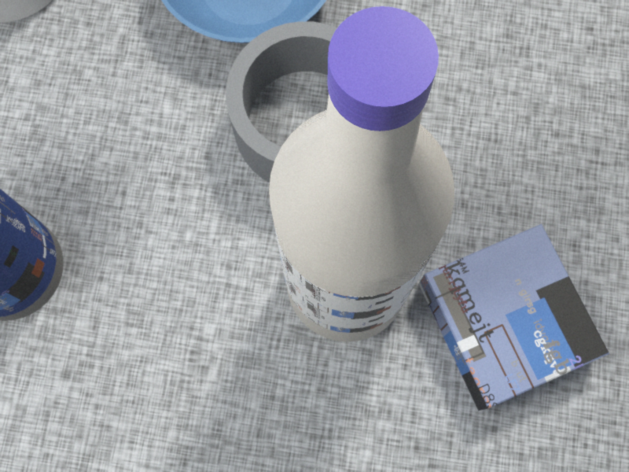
### How far away does the box near (x=511, y=317) sit from the point where this was shot?
471 mm

### Please identify which of the bottle near (x=363, y=181) and point (x=478, y=219) is nearest the camera.
the bottle near (x=363, y=181)

### I'd like the distance from the camera to point (x=514, y=359).
465 mm

### Depth to point (x=199, y=278), please.
510 mm

### Camera distance of point (x=54, y=259)?
496 mm

